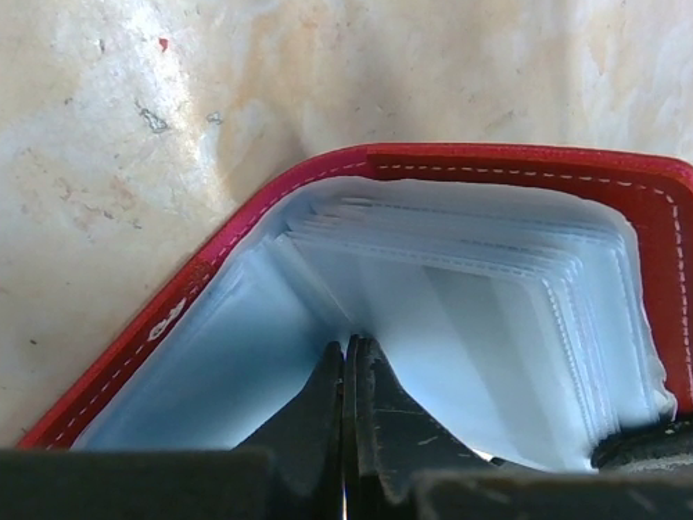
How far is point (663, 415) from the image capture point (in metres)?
0.126

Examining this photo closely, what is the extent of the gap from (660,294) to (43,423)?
0.367 feet

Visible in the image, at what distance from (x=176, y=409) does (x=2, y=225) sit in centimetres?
5.1

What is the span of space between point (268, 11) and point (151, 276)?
0.178 feet

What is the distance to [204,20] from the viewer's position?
0.345 ft

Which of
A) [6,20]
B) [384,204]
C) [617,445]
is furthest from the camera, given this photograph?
[617,445]

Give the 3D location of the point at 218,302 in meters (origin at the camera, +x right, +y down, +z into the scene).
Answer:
(-0.026, 0.009, 0.121)

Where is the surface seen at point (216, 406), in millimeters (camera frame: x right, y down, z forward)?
(-28, 32, 130)

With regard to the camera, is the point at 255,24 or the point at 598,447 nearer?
the point at 255,24

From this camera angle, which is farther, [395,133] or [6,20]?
[395,133]

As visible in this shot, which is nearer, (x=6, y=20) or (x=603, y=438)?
(x=6, y=20)

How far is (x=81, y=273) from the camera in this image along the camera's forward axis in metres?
0.106

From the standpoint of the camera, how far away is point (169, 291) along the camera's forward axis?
116 millimetres

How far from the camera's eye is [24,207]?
0.097m

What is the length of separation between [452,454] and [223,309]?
59mm

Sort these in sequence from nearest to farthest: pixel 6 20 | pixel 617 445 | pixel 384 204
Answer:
pixel 6 20, pixel 384 204, pixel 617 445

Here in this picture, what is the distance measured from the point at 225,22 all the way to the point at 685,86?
0.660 feet

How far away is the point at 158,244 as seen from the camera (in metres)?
0.114

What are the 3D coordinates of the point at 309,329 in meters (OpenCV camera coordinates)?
(-0.008, 0.016, 0.137)

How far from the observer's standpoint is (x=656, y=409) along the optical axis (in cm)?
12.4

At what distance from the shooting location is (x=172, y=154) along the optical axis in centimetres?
11.0

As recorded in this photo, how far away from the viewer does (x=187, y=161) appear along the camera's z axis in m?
0.112
